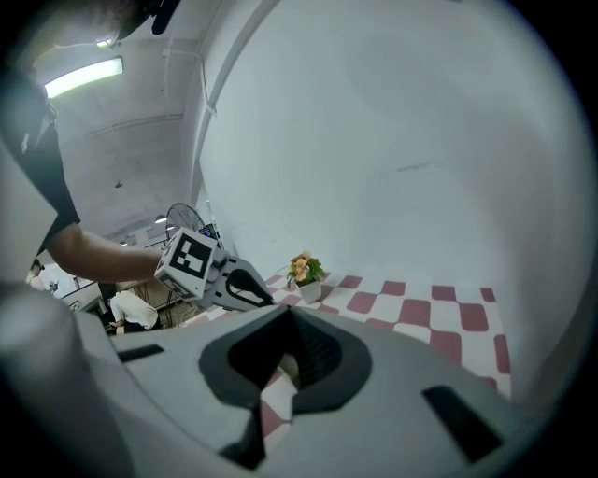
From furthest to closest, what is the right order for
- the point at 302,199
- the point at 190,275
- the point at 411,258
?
1. the point at 302,199
2. the point at 411,258
3. the point at 190,275

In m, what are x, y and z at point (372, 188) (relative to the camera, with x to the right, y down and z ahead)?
(0.198, -0.132, 0.335)

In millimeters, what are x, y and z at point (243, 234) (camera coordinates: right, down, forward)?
(-422, -27, 1064)

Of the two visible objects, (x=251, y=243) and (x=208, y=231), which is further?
(x=208, y=231)

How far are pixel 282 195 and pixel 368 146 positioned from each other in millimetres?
386

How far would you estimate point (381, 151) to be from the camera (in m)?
0.285

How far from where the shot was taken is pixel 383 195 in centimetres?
32.1

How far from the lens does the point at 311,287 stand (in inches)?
14.97

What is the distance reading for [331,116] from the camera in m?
0.331

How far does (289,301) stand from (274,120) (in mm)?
691

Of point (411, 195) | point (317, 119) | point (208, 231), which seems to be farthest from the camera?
point (208, 231)

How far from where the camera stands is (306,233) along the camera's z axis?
0.569m

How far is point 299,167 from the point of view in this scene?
1.579 feet

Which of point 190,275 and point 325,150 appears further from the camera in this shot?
point 325,150

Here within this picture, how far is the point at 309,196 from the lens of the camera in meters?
0.493

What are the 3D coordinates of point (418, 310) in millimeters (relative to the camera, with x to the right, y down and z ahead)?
(268, 160, 236)

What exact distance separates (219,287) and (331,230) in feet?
1.238

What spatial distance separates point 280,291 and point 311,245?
21.8cm

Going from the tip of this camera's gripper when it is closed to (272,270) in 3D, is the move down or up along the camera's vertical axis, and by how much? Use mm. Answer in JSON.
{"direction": "down", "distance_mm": 154}

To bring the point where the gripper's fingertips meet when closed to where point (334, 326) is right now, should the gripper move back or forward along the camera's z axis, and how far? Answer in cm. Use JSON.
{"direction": "back", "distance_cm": 3.3}

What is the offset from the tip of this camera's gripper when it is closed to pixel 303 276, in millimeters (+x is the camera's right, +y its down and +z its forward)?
(23, 50, 263)

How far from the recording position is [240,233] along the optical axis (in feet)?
3.608

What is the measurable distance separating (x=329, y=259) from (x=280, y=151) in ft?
1.533

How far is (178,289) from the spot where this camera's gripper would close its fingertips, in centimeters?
17.5

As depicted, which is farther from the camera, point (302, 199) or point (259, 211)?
point (259, 211)

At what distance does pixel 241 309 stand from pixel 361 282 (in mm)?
356

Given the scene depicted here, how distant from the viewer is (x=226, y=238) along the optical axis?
1471mm
